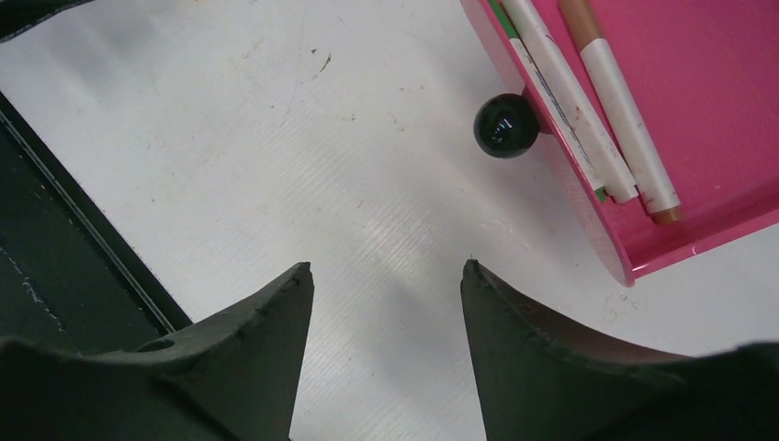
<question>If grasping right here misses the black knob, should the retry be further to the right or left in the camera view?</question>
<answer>right</answer>
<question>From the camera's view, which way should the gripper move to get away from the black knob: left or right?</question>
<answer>left</answer>
